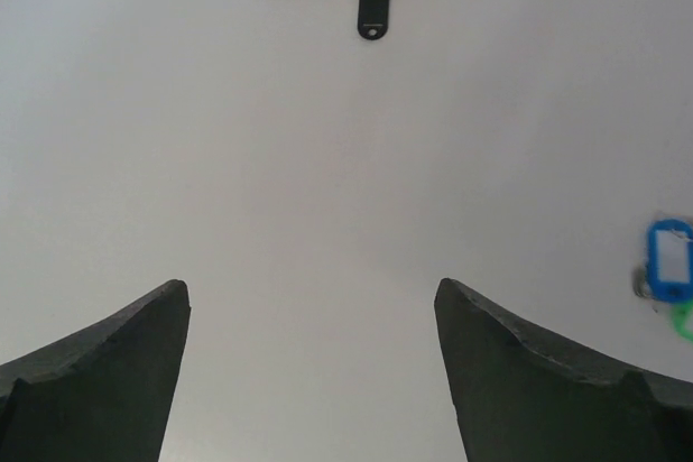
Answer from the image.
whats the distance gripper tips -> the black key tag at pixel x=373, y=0 27.7 cm
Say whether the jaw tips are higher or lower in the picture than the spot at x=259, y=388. higher
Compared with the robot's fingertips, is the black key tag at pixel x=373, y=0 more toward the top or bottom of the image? top
